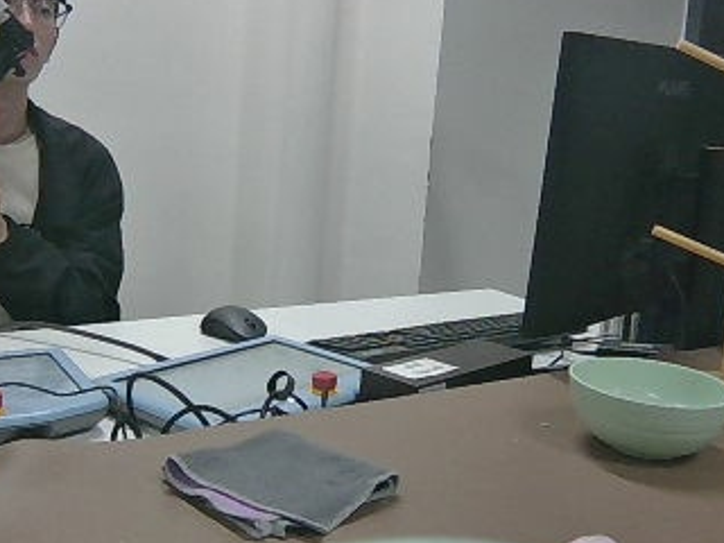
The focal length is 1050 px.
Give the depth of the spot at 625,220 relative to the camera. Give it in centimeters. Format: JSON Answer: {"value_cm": 121.7}
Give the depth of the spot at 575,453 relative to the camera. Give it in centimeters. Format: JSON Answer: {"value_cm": 86.6}
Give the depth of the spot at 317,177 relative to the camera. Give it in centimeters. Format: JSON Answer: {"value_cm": 285.8}
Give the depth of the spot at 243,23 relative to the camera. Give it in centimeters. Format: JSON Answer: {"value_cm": 291.6}
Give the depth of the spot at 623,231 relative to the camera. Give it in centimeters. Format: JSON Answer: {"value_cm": 121.7}
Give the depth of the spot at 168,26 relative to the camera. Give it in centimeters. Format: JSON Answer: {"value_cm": 278.3}
